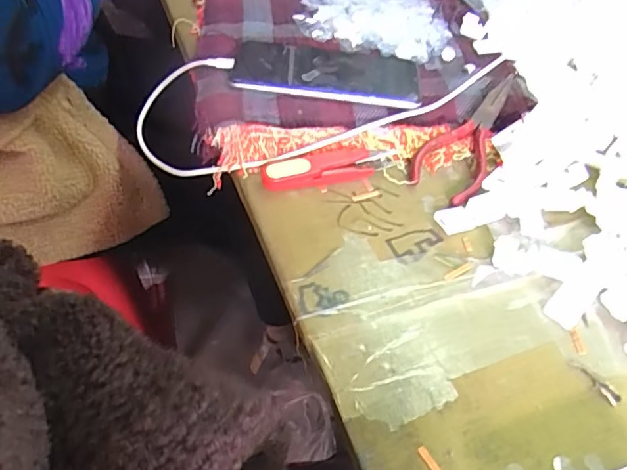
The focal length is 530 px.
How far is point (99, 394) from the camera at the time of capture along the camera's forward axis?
223 mm

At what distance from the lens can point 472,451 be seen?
0.28m

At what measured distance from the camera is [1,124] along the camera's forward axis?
500 mm

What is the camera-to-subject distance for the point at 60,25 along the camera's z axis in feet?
1.54

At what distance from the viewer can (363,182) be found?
0.40 meters

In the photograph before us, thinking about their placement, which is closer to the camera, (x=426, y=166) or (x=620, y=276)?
(x=620, y=276)

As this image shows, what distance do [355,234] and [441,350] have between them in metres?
0.10

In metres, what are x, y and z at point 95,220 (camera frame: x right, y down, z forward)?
(-0.255, -0.017, 0.618)

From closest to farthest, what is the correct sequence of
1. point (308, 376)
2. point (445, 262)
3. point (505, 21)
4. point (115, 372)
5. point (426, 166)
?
1. point (115, 372)
2. point (445, 262)
3. point (426, 166)
4. point (505, 21)
5. point (308, 376)

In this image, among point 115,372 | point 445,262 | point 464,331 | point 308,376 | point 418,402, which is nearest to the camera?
point 115,372

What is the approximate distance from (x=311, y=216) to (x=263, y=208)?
36mm

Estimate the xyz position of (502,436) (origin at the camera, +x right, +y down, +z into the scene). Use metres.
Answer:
(0.102, 0.109, 0.286)

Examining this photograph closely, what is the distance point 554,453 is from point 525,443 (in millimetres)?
16

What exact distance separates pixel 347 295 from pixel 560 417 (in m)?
0.14

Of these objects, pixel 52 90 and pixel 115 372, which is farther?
pixel 52 90

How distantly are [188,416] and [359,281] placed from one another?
158 millimetres

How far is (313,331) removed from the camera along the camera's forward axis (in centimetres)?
32.0

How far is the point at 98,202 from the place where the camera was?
1.995 ft

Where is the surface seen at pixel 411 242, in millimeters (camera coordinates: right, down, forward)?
(69, 5, 371)

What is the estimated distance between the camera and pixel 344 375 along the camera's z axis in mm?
302

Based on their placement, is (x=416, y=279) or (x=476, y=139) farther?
(x=476, y=139)

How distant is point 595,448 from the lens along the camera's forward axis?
287 mm

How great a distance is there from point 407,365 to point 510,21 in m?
0.40
